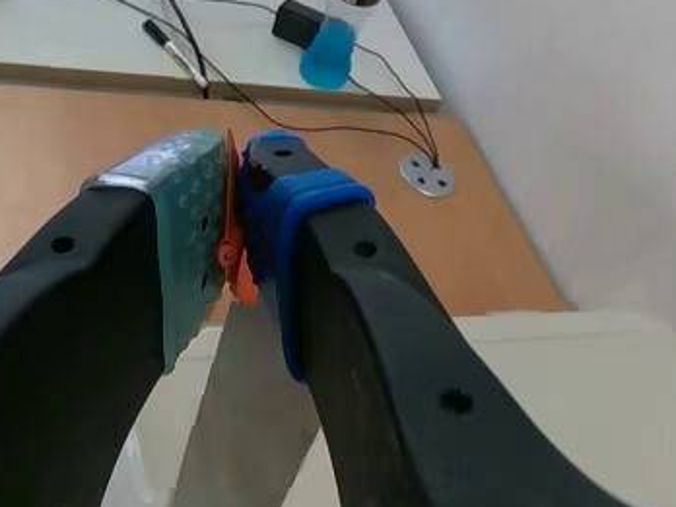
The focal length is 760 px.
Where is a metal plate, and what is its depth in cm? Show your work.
Location: (430, 179)
Edge pixels: (401, 164), (455, 189)
Size in the image = sqrt((455 - 401)^2 + (189 - 164)^2) = 60 px
True size: about 7.4 cm
Depth = focal length * true size / size in the image = 760 * 7.4 / 60 = 93.7 cm
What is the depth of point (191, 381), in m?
0.408
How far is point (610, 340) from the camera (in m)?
0.521
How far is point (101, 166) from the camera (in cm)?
80.0
